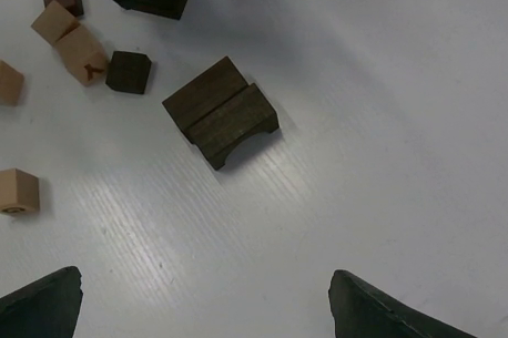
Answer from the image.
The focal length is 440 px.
Prompt: If I flick the tan block seen at (9, 188) sideways toward whichever left-or-right border of the image is closest, does it go left or right?
Response: Left.

Prompt: Which side of the frame, left or right, holds the tan block seen at (9, 188)?
Response: Left.

